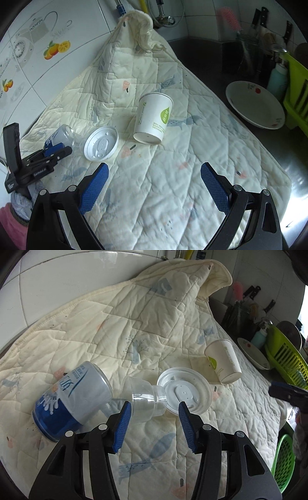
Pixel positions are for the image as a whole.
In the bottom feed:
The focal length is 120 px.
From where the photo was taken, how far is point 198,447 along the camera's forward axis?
6.2 cm

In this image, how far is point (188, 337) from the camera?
0.28 meters

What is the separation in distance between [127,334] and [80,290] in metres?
0.13

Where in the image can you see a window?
(303, 313)

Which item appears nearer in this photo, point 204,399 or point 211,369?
point 204,399

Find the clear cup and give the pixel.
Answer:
(143, 398)

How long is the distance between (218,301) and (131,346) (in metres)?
0.48

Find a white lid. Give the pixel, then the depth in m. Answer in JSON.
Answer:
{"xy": [186, 390], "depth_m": 0.198}

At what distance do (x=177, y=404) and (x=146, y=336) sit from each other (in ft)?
0.46

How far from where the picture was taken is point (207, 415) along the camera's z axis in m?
0.18

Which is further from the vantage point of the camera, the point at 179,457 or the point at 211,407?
the point at 211,407

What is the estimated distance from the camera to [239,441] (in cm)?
5.4

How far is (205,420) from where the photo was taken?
0.17 meters

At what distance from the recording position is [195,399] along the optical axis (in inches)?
7.46

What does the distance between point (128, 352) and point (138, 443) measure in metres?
0.16

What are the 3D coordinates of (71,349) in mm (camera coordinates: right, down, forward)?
(-147, -44, 167)

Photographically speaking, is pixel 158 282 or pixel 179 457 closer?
pixel 179 457

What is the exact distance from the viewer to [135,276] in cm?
20.8

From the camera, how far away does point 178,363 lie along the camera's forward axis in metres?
0.24

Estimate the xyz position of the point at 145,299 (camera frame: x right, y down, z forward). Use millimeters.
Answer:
(-18, -151, 204)
